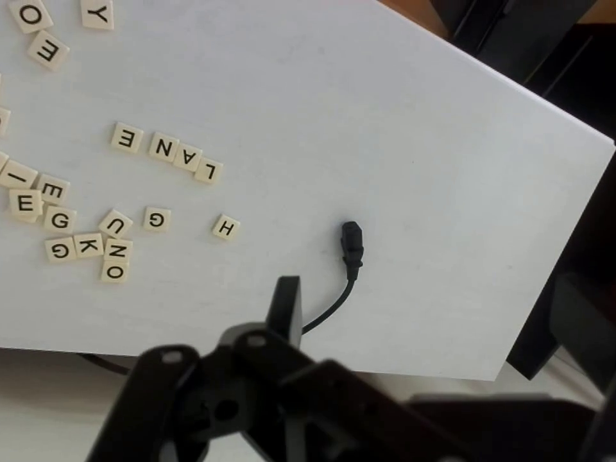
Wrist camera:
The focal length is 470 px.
### is the plug closer than 36 in to the camera
Yes

### Looking at this photo, what's the depth of point x=401, y=294? Reply in plain English.
About 20.5 in.

### Find the white table. Give the pixel, then the depth in inches.
x=447, y=167, 18.9 in

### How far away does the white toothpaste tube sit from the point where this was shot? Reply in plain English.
I don't see the white toothpaste tube anywhere in the frame.

### Give the pixel coordinates of any letter tiles.
x=128, y=136

